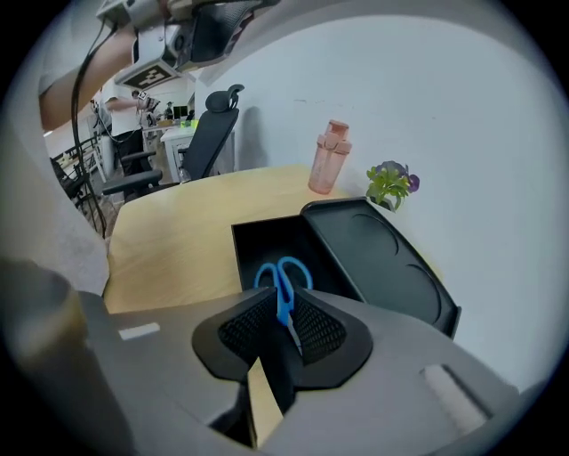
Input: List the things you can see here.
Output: I can see blue-handled scissors, an open black box, a pink bottle, a plant with purple flowers, a wooden table, an office chair and a gripper.
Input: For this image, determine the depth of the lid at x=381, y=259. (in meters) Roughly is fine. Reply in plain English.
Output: About 0.15 metres from the camera.
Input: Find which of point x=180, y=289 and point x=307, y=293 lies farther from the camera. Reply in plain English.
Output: Looks like point x=180, y=289.
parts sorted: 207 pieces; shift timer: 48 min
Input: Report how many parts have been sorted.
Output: 207 pieces have been sorted.
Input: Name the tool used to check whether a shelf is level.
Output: A spirit level.
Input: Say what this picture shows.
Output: A gripper holds a pair of blue-handled scissors over an open black box on a light wooden table.
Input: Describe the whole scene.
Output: A wrist camera looks past dark gripper fingers at blue-handled scissors and an open black box on a pale wooden table. A pink bottle and a purple flowering plant stand near a white wall. Behind the table are a black office chair and a person in a room with desks.
